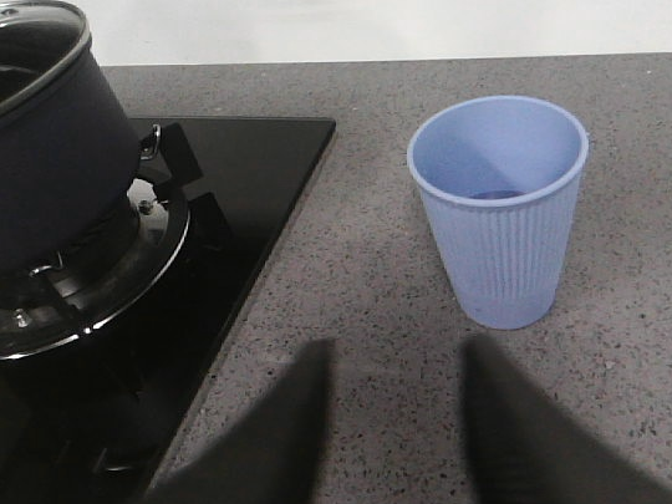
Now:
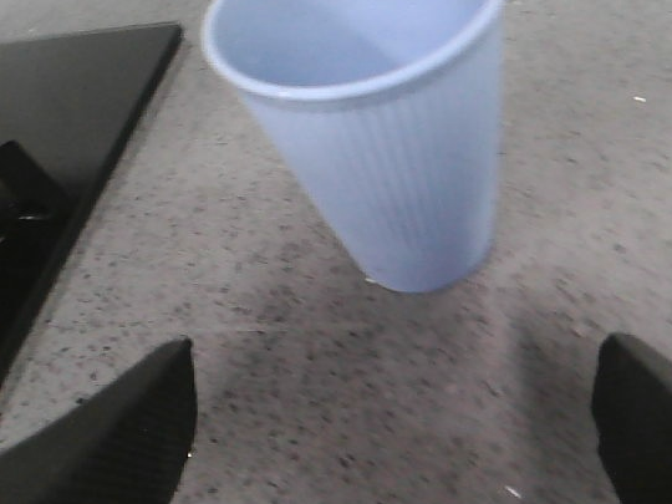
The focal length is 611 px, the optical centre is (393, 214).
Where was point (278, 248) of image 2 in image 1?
[404, 289]
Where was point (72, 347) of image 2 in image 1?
[263, 339]
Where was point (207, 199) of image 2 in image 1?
[353, 249]
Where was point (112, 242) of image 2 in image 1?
[288, 271]
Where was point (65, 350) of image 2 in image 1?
[258, 340]
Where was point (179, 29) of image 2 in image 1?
[334, 124]
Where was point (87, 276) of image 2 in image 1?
[271, 293]
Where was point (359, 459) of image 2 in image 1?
[457, 428]
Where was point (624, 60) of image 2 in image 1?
[661, 186]
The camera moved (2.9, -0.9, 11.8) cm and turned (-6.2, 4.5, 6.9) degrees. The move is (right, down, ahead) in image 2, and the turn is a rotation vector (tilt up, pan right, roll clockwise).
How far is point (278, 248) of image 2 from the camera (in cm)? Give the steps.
Match in image 1: (404, 289)
Lens distortion: small
With the camera's turn undone = (404, 289) rotated by (6.2, -4.5, -6.9) degrees = (361, 224)
Shift in x = 361 - 278 = 83 px
Pixels from centre = 361 - 393 = -32 px
Depth = (focal length * move right - pixels from centre * move ahead) / shift = (611 * 2.9 - (-32) * 11.8) / 83 = (1771.9 - (-377.6)) / 83 = 2149.5 / 83 = 25.9 cm
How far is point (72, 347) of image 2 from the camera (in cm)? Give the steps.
Match in image 1: (263, 339)
Lens distortion: small
With the camera's turn undone = (263, 339) rotated by (6.2, -4.5, -6.9) degrees = (227, 291)
Shift in x = 227 - 72 = 155 px
Pixels from centre = 227 - 393 = -166 px
Depth = (focal length * move right - pixels from centre * move ahead) / shift = (611 * 2.9 - (-166) * 11.8) / 155 = (1771.9 - (-1958.8)) / 155 = 3730.7 / 155 = 24.1 cm
